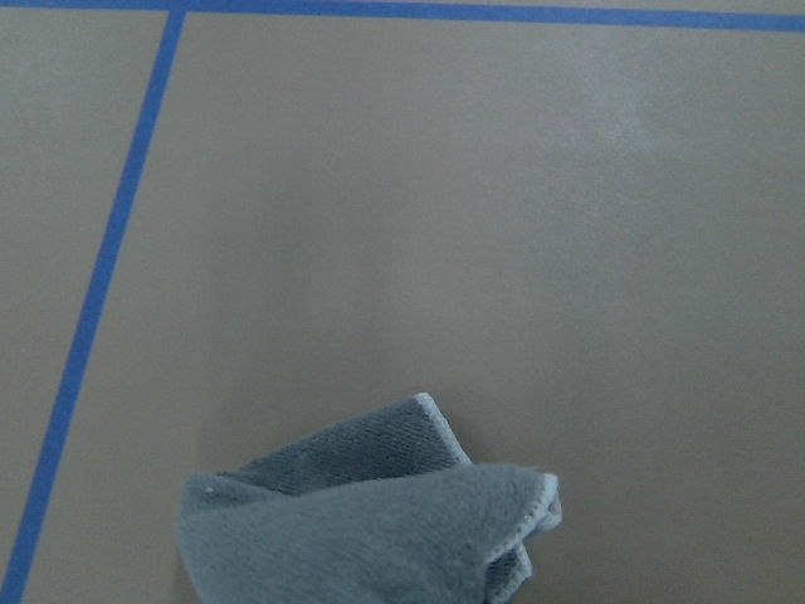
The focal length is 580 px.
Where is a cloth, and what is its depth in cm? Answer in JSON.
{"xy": [272, 546], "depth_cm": 19.0}
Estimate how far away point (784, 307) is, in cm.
24.7
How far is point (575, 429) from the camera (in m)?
0.239
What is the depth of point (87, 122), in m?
0.298
